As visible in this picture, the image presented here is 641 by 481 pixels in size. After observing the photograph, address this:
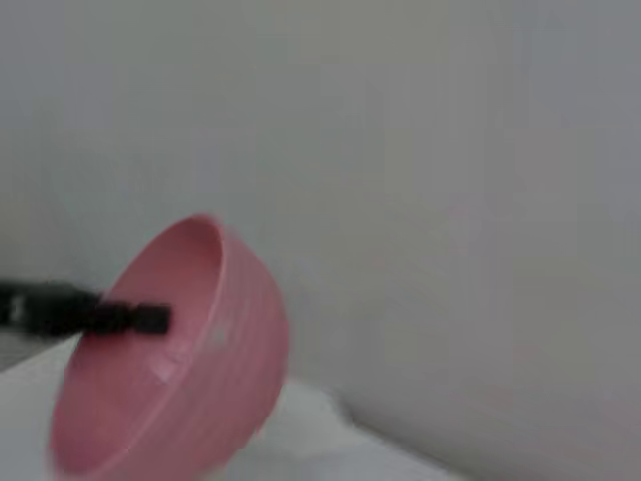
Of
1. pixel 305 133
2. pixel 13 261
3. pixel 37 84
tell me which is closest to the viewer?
pixel 305 133

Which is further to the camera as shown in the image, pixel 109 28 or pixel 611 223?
pixel 109 28

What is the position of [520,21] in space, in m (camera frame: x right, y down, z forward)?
(0.094, -0.108, 0.299)

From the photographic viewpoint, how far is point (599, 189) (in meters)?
0.307

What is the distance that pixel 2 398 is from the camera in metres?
0.655

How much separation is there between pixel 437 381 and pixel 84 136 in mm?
433

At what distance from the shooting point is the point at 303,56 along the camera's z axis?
39.9 cm

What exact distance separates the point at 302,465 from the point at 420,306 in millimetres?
166

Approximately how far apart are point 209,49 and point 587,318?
319 mm

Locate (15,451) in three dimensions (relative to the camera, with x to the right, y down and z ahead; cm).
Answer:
(-29.2, 19.6, 57.3)

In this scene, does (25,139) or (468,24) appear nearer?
(468,24)

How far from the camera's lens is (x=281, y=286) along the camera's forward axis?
0.520m

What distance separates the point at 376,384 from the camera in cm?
49.1

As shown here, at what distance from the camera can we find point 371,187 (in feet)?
1.334

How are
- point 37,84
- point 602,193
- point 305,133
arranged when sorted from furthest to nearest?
point 37,84 → point 305,133 → point 602,193

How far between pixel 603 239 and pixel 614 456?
0.144 metres

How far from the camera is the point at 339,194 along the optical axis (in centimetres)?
42.9

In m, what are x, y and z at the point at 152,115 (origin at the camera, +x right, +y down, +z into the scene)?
(-0.154, -0.111, 0.537)

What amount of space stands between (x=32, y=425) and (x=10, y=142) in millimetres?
349

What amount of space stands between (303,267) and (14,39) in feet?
1.336

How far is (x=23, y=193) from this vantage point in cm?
79.0

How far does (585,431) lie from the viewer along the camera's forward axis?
14.76 inches

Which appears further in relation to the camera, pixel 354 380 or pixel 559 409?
pixel 354 380
